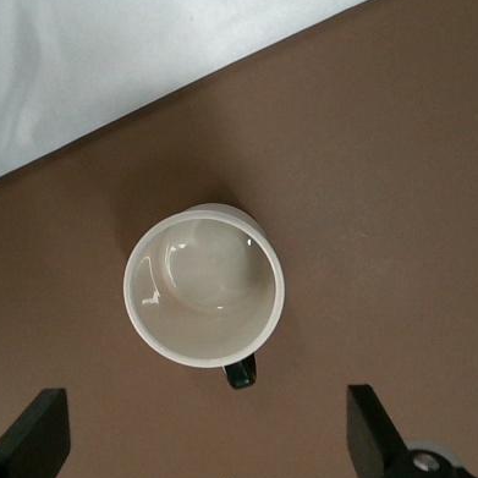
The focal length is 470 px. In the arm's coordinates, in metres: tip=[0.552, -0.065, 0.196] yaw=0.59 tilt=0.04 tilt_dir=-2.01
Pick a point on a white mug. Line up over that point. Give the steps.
White mug: at (203, 280)
Spot straight below the gripper: (231, 265)
Error right in the picture ≈ -0.022 m
Error up in the picture ≈ -0.011 m
Picture right, in the arm's axes = (cos(yaw), sin(yaw)) = (cos(0.59), sin(0.59)) = (0.831, 0.556)
Picture up, in the arm's axes = (-sin(yaw), cos(yaw)) = (-0.556, 0.831)
Move = error right * picture right + error up * picture up = -0.022 * (0.831, 0.556) + (-0.011) * (-0.556, 0.831) = (-0.012, -0.021) m
New position = tip + move = (0.552, -0.065) + (-0.012, -0.021) = (0.540, -0.086) m
Distance to move = sqrt((-0.012)^2 + (-0.021)^2) = 0.024 m
Already lined up (within 0.02 m)? 0.024 >= 0.02, so no
